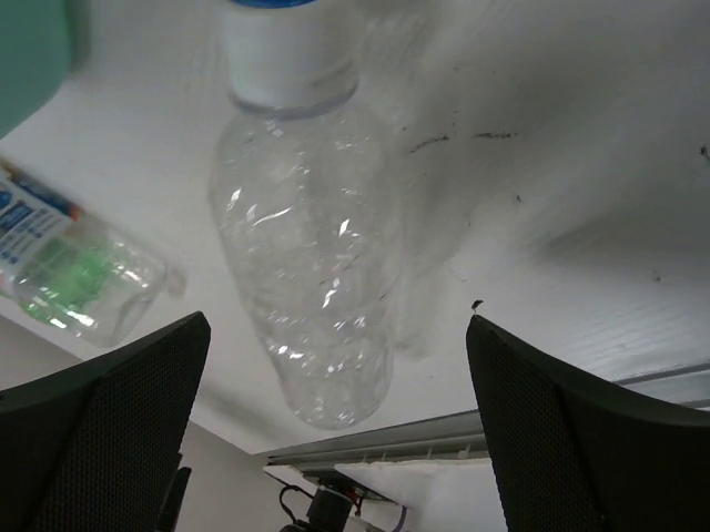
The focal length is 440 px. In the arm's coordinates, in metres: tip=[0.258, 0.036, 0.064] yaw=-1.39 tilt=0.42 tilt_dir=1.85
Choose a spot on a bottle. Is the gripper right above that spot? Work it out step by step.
Bottle: at (304, 198)
Going straight down, the gripper lands at: (394, 217)
Gap right in the picture ≈ -0.040 m
Gap up in the picture ≈ -0.002 m
Picture right, in the arm's axes = (cos(yaw), sin(yaw)) = (cos(-1.39), sin(-1.39)) = (0.180, -0.984)
Picture up, in the arm's axes = (-sin(yaw), cos(yaw)) = (0.984, 0.180)
Move = gap right × picture right + gap up × picture up = -0.040 × (0.180, -0.984) + (-0.002) × (0.984, 0.180) = (-0.009, 0.039) m
Goal = tip + move = (0.258, 0.036) + (-0.009, 0.039) = (0.249, 0.075) m
Length of the move = √((-0.009)² + 0.039²) = 0.040 m
Lined up (within 0.02 m)? 0.040 ≥ 0.02, so no
